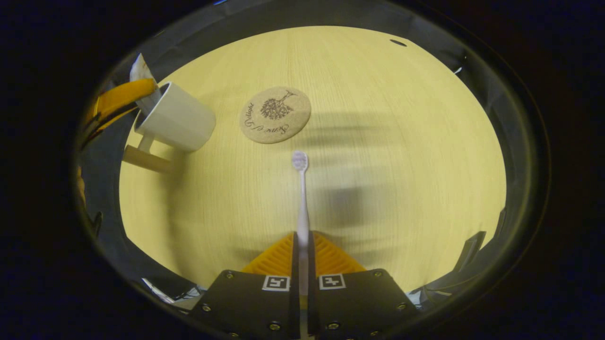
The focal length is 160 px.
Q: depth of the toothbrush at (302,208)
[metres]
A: 0.162 m
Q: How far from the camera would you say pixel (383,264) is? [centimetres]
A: 14.1 cm
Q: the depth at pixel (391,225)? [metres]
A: 0.146 m
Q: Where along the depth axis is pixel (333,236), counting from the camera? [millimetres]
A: 156 mm
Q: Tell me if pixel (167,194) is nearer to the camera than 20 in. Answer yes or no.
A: yes
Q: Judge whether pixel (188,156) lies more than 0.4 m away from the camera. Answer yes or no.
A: no
